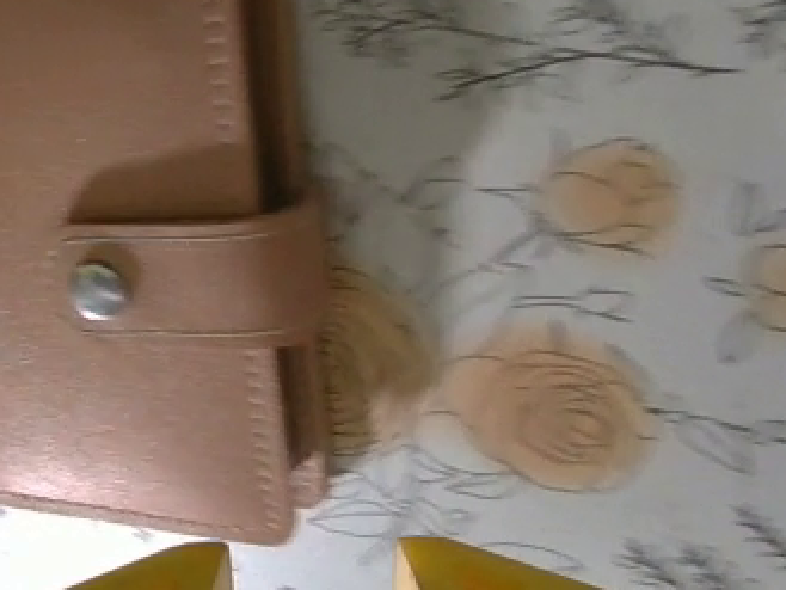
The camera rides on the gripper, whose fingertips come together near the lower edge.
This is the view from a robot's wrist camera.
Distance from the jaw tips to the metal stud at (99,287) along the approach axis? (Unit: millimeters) 63 mm.
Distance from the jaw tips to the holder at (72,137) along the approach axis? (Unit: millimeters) 68 mm.
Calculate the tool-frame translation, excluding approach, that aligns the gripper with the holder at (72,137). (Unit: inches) 1.4 in to the left and 0.9 in up.
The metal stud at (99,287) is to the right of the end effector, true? Nope.
